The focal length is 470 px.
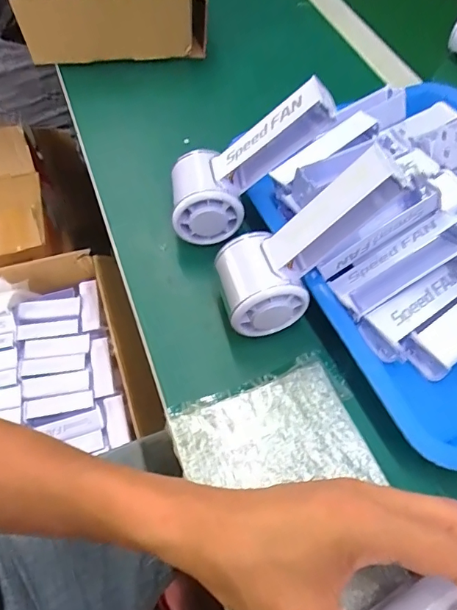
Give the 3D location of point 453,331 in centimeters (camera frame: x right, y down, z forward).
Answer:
(16.2, 1.9, 33.4)

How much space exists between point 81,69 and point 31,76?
45.0cm

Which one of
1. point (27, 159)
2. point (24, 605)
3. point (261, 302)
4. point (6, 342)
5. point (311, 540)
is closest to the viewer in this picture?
point (311, 540)

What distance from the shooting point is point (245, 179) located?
373 millimetres

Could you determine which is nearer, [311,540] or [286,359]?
[311,540]

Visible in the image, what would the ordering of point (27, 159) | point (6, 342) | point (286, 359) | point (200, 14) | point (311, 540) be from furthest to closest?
point (27, 159) → point (6, 342) → point (200, 14) → point (286, 359) → point (311, 540)

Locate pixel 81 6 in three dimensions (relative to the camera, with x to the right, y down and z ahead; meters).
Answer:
(-0.163, -0.331, 0.517)

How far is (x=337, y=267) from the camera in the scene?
0.354 metres

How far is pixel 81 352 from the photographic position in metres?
0.758

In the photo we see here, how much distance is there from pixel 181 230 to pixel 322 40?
328 millimetres

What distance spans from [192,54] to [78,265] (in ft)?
1.327

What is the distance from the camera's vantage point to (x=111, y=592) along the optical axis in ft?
1.491

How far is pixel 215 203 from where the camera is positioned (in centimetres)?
36.5

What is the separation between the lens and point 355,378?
339 mm

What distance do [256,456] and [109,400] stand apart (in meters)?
0.455

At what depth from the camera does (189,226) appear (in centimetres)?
38.1

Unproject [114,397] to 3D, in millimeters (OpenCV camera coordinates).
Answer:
(-174, 142, 713)

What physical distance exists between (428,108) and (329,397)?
332 millimetres

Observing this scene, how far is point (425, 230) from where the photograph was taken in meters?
0.338

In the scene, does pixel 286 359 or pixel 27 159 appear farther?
pixel 27 159

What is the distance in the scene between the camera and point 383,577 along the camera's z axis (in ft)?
0.904

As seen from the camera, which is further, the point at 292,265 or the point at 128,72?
the point at 128,72
